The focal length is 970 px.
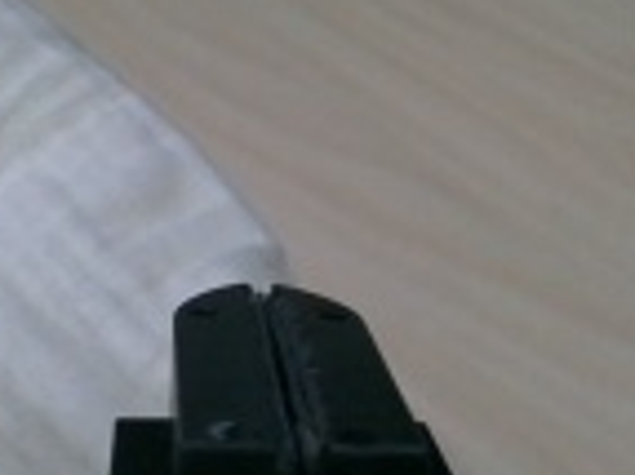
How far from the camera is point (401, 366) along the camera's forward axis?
22.7 centimetres

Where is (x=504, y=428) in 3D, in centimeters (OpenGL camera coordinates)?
(4.0, -4.2, -21.8)

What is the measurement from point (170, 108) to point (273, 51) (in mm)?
40

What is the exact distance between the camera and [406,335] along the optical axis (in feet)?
0.76

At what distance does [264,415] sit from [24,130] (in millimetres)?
88

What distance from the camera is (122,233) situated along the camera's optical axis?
13.4 centimetres

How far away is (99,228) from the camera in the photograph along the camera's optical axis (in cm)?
13.4

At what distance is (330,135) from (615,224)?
7.8cm

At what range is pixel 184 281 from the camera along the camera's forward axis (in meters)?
0.13

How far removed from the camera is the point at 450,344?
23.2 cm

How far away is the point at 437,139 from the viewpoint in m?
0.28

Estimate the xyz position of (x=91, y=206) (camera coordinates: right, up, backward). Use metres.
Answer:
(-0.033, 0.005, -0.137)

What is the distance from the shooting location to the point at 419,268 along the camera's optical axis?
247 millimetres

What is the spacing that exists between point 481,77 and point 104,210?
0.18m

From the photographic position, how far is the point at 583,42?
314 mm

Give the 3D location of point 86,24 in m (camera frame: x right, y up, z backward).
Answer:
(-0.074, 0.068, -0.306)

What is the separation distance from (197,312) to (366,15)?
233 mm

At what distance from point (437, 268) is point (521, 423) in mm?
46
